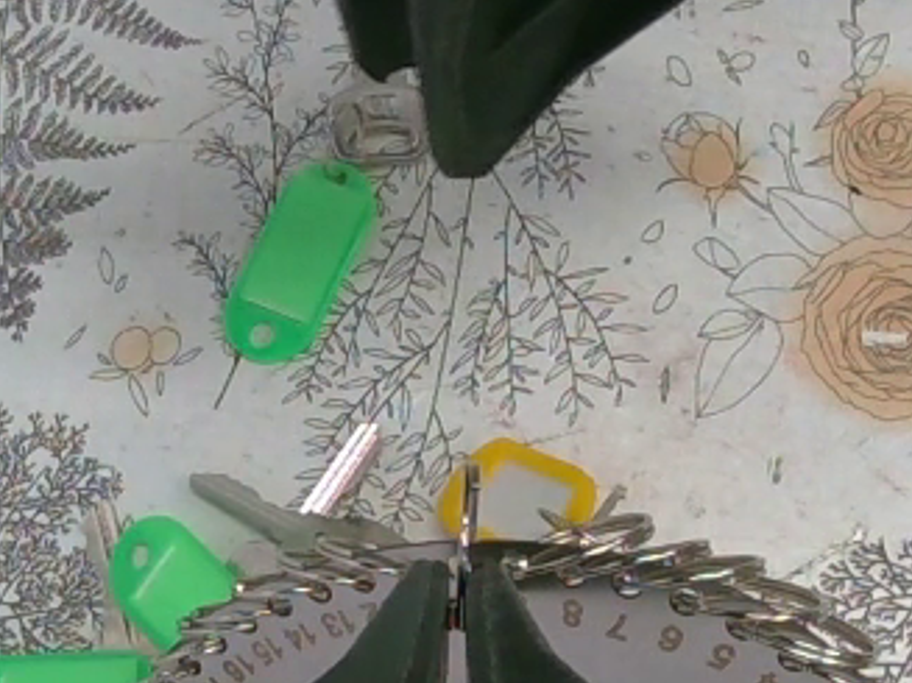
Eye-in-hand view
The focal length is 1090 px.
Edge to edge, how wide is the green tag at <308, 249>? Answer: approximately 2.2 centimeters
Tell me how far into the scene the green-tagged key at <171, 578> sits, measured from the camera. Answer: approximately 22.0 centimeters
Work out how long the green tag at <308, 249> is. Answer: approximately 4.8 centimeters
